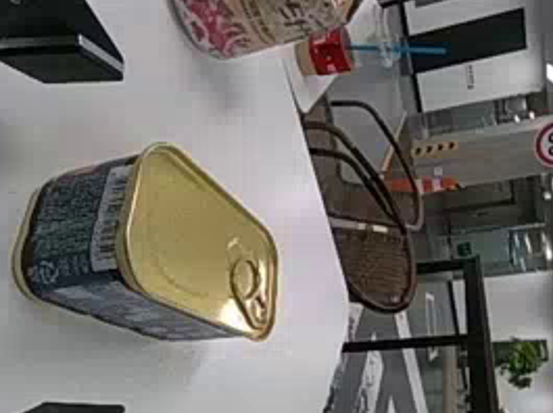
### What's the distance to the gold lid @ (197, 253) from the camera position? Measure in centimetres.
16.9 cm

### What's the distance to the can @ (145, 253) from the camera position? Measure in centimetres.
14.2 cm

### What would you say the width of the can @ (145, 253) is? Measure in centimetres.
7.2 cm

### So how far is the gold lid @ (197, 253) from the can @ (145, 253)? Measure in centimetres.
2.8 cm

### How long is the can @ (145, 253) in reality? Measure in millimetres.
106 mm

